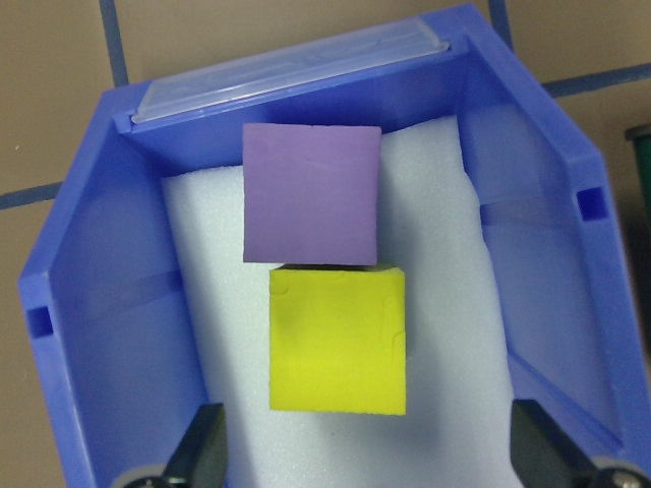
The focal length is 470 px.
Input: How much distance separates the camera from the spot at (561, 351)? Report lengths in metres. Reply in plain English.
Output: The spot at (561, 351) has a depth from the camera of 0.186 metres.
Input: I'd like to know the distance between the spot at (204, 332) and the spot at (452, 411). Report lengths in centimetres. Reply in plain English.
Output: Going straight from the spot at (204, 332) to the spot at (452, 411) covers 14.3 centimetres.
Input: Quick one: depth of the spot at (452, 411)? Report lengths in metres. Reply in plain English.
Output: The z-distance from the camera to the spot at (452, 411) is 0.255 metres.
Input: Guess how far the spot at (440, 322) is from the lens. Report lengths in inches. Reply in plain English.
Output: In this image, the depth of the spot at (440, 322) is roughly 10.0 inches.
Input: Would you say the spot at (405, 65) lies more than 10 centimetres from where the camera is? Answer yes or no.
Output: yes
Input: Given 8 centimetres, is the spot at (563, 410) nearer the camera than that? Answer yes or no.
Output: no
